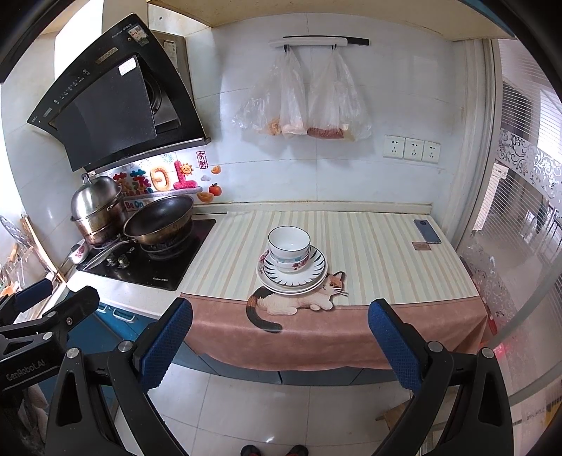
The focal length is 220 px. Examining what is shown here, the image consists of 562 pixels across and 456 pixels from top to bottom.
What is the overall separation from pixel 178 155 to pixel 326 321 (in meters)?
0.87

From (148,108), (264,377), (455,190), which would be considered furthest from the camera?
(264,377)

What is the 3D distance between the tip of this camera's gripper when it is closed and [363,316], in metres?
0.47

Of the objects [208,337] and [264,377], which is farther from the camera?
[264,377]

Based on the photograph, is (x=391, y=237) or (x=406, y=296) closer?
(x=406, y=296)

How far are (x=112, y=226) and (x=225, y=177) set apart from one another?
1.902ft

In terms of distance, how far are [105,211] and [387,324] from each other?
40.63 inches

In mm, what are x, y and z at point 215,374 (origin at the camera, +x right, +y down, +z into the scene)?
(-342, 767, 983)

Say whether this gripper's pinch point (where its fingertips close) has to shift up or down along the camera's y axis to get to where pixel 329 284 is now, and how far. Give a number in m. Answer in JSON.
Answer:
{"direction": "down", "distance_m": 0.103}

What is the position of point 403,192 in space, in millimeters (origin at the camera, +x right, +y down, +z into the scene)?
(539, -186, 803)

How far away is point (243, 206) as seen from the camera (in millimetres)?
970

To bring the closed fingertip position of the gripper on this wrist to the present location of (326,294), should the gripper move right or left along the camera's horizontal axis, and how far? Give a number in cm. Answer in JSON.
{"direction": "right", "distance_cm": 13.3}

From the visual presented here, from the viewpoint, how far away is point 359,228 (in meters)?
0.79

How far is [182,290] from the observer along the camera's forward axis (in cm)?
62.2

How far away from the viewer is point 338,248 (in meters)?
0.71

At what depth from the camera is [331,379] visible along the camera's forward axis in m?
0.82

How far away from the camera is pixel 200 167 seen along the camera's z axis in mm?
878

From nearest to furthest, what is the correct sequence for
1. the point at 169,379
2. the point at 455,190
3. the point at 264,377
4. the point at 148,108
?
the point at 148,108 → the point at 455,190 → the point at 264,377 → the point at 169,379

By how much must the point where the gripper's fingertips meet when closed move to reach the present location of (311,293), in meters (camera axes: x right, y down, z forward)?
(0.092, 0.123, 0.451)

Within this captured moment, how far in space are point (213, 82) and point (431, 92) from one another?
824 millimetres

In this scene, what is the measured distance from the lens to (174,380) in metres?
1.03

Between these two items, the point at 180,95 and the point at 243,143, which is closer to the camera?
the point at 180,95

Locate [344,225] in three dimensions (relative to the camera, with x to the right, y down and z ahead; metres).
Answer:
(0.258, -0.037, 0.807)

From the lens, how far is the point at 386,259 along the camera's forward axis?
64.7 cm

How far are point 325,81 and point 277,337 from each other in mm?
771

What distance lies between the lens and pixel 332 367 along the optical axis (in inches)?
23.10

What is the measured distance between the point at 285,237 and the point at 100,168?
1040 millimetres
